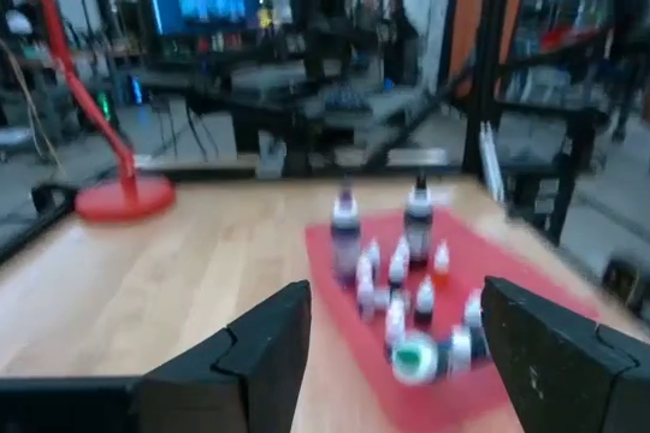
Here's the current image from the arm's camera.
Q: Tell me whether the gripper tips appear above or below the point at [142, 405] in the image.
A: above
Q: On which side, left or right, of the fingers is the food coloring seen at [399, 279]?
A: right
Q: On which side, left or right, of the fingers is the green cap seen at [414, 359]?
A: right
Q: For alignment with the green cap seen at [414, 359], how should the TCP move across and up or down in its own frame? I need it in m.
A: 0.029 m to the right, 0.125 m down
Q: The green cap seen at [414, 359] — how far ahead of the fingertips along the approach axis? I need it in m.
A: ~0.122 m
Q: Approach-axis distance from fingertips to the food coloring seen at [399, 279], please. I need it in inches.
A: ~11.6 in
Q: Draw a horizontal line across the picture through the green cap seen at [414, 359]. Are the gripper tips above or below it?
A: above
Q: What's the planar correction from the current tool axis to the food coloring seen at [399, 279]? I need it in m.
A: 0.036 m to the right, 0.157 m down
